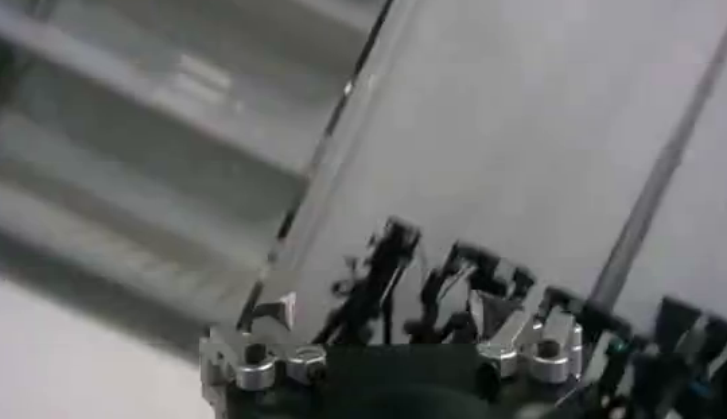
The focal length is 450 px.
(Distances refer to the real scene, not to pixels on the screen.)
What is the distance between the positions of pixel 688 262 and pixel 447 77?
1.105 metres

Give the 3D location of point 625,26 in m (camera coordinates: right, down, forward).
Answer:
(0.887, -0.618, 1.471)

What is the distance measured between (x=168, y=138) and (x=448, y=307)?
921mm

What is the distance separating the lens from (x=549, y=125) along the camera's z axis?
4.932ft

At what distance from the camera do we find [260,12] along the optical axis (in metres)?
1.301

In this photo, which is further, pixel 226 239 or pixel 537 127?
pixel 537 127

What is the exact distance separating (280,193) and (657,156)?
1300 millimetres

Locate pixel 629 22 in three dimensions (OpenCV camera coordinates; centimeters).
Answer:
(90.0, -63.2, 147.0)

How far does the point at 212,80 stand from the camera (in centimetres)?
131.7

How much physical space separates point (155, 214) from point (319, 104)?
54.5 centimetres

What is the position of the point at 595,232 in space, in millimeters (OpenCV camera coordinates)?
(827, 81, 1554)

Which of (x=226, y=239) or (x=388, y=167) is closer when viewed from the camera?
(x=226, y=239)

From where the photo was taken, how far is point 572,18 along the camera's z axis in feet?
4.818

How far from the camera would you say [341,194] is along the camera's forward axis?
1.450 metres

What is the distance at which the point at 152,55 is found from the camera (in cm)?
130.5

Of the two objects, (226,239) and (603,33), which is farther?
(603,33)

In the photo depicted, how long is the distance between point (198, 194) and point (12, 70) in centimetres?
61.6

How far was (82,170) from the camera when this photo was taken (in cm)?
130.6

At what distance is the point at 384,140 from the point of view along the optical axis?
1470 millimetres

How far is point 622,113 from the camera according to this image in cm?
150.3

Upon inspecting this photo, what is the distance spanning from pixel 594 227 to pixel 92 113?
65.20 inches
